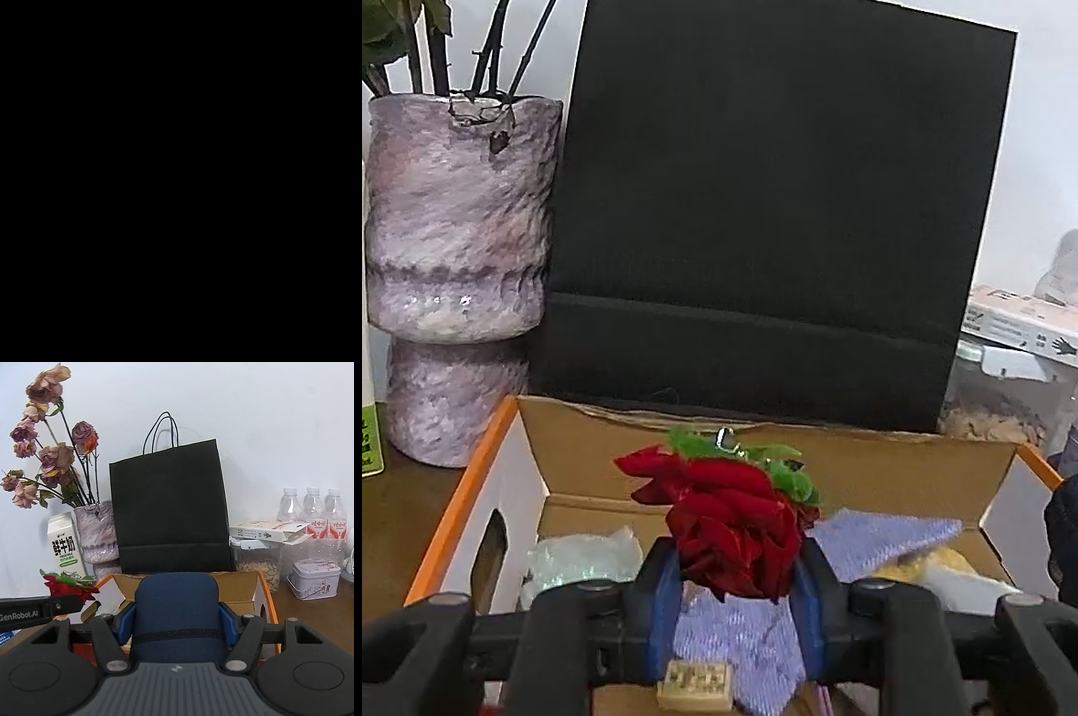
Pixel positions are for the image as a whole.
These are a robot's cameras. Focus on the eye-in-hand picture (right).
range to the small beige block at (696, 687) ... 0.27 m
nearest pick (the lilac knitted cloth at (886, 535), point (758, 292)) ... the lilac knitted cloth at (886, 535)
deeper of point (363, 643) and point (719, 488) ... point (719, 488)
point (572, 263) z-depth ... 0.39 m
